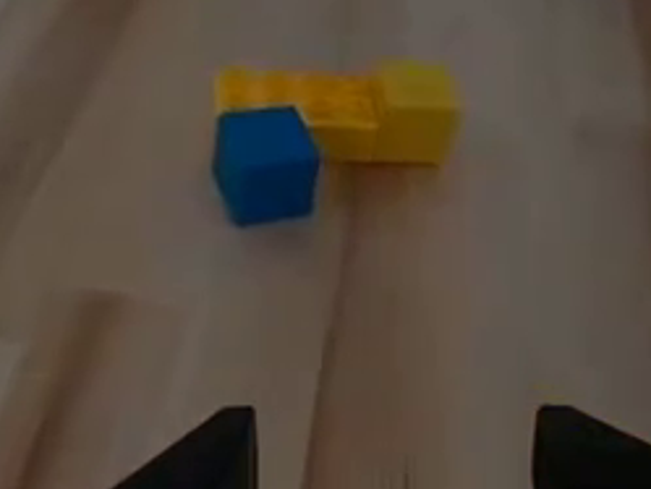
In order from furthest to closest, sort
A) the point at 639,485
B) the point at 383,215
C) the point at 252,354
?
the point at 383,215
the point at 252,354
the point at 639,485

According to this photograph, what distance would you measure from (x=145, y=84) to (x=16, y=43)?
59mm

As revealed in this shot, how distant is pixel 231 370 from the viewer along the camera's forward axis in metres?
0.272

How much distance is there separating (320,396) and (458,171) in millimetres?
128

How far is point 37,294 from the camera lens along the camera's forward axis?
0.916 ft

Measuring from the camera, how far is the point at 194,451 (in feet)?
0.294

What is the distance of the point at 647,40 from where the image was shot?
44.5 centimetres

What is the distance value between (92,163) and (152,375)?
0.323 ft

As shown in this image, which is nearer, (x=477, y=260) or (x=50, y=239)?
(x=50, y=239)

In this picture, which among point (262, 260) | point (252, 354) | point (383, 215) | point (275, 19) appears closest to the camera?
point (252, 354)

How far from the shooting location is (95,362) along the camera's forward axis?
0.266 m

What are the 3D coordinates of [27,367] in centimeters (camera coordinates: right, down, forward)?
(-9.3, 3.8, 26.0)

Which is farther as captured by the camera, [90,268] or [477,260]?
[477,260]

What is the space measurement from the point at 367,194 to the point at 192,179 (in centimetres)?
6.8

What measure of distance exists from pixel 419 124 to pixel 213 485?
0.885ft

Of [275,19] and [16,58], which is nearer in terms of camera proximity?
[16,58]

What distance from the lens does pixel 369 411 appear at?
269 millimetres

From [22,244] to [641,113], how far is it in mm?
282

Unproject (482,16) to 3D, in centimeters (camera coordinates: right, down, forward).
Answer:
(7.9, -11.4, 43.5)

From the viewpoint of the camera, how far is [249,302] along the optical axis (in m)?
0.291

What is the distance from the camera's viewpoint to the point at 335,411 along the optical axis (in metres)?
0.268

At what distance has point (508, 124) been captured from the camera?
0.380m

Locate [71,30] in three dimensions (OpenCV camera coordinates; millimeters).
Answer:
(-111, -93, 376)
